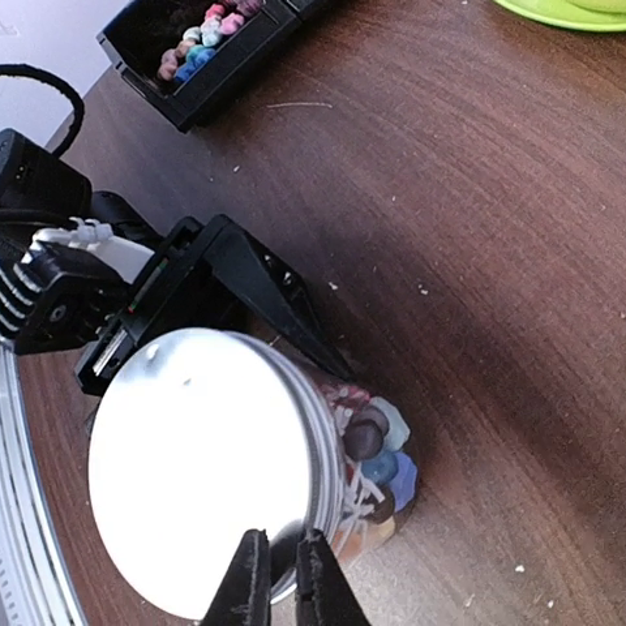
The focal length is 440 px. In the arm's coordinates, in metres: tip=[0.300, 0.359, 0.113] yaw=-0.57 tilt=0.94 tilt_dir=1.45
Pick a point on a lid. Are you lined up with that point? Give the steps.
Lid: at (201, 457)
Where the gripper would land, going straight down: (284, 546)
Gap right in the picture ≈ -0.025 m
Gap up in the picture ≈ 0.023 m
Picture right, in the arm's axes = (cos(yaw), sin(yaw)) = (cos(-0.57), sin(-0.57)) = (0.842, -0.540)
Picture up, in the arm's axes = (-sin(yaw), cos(yaw)) = (0.540, 0.842)
Move = gap right × picture right + gap up × picture up = -0.025 × (0.842, -0.540) + 0.023 × (0.540, 0.842) = (-0.009, 0.033) m
Target = tip + move = (0.300, 0.359) + (-0.009, 0.033) = (0.291, 0.392) m
Distance to move = √((-0.009)² + 0.033²) = 0.034 m
Lined up (within 0.02 m)? 0.034 ≥ 0.02, so no
